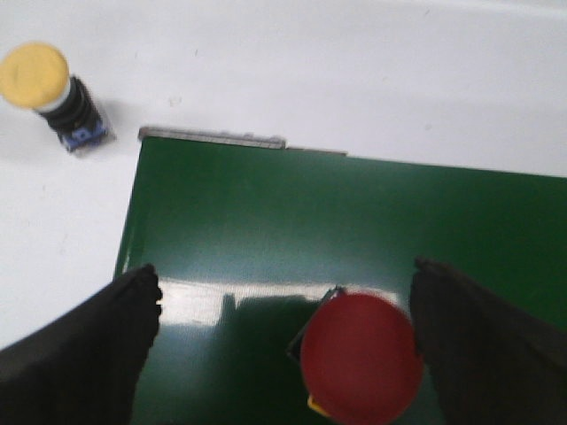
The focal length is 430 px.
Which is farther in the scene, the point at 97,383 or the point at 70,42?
the point at 70,42

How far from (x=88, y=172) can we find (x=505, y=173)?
0.847 feet

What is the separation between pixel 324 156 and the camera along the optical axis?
0.23 metres

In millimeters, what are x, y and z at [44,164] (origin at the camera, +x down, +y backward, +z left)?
(-20, -300, 164)

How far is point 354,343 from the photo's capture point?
147 millimetres

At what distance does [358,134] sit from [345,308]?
176 millimetres

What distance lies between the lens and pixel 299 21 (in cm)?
32.8

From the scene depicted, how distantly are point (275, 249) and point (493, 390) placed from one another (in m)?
0.14

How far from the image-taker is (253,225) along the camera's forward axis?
0.722 feet

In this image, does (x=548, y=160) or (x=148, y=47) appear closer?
(x=548, y=160)

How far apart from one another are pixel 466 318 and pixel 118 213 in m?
0.25

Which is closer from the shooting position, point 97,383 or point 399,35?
point 97,383

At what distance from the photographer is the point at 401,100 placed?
31.0 cm

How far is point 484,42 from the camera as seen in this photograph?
0.32 meters

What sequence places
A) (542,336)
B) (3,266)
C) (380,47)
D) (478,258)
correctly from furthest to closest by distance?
1. (380,47)
2. (3,266)
3. (478,258)
4. (542,336)

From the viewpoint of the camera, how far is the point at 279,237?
219mm

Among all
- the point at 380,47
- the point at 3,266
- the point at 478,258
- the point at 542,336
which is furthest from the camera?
the point at 380,47

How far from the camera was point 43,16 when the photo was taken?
330 millimetres

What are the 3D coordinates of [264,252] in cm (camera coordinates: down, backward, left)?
(3.0, -21.7, 1.0)

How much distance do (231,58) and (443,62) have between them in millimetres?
154

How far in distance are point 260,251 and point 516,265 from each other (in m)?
0.12

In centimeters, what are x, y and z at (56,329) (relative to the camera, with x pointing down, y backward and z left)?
(2.5, -8.0, 4.1)

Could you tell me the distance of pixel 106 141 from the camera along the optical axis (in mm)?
301
